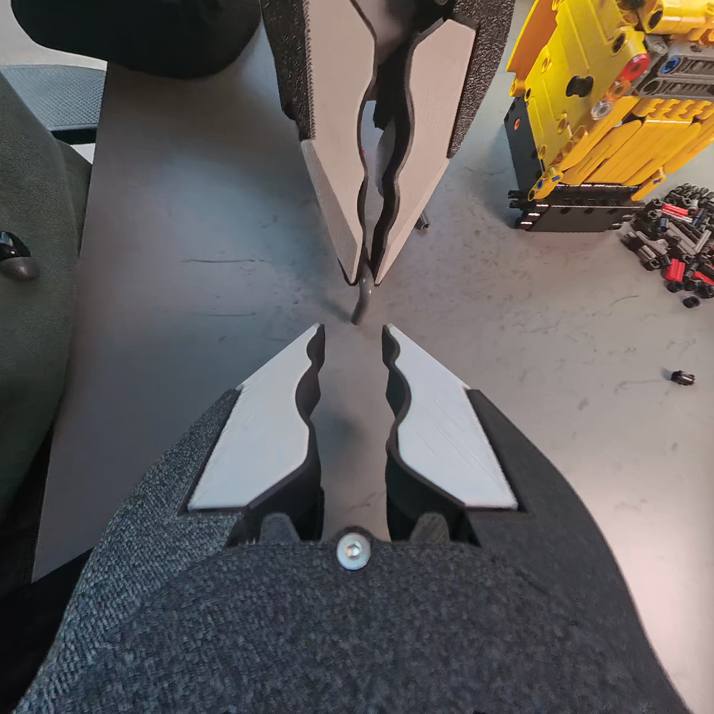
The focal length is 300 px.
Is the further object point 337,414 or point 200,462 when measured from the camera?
point 337,414

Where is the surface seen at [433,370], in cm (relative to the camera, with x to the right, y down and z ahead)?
(2.6, 0.5, 10.3)

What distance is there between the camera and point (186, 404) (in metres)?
0.16

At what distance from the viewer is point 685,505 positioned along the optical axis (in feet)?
0.54

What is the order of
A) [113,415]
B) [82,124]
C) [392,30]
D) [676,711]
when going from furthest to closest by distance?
[82,124], [113,415], [392,30], [676,711]

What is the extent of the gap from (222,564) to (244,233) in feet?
0.64

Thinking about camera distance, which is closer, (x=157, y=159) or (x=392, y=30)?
(x=392, y=30)

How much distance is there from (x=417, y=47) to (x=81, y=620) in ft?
0.59

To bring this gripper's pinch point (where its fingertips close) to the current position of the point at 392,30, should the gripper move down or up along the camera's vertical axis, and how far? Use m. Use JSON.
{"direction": "up", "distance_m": 0.118}

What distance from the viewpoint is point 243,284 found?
0.613ft

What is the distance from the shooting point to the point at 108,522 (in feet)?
0.48

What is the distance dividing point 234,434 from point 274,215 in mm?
171

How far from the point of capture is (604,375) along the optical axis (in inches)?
7.21

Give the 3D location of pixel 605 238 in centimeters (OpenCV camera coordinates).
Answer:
(17.6, -8.4, 21.3)

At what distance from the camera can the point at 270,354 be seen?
0.575 feet

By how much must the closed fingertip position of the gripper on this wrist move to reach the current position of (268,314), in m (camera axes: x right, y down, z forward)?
(-0.054, -0.011, 0.030)

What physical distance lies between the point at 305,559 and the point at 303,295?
156 millimetres

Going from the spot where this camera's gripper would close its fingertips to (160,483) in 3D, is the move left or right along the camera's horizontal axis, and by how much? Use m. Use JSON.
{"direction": "left", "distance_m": 0.044}

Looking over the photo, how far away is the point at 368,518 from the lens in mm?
154

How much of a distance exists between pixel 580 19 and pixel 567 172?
6.5 cm

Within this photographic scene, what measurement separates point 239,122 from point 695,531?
38.4cm

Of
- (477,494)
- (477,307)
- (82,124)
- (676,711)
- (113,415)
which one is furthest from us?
(82,124)

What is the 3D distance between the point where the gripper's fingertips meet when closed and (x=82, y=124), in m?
0.37

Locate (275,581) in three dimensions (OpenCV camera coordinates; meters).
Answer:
(-0.013, 0.036, 0.048)

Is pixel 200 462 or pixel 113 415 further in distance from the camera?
pixel 113 415

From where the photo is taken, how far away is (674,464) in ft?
0.56

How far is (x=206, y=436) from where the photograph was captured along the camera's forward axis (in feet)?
0.25
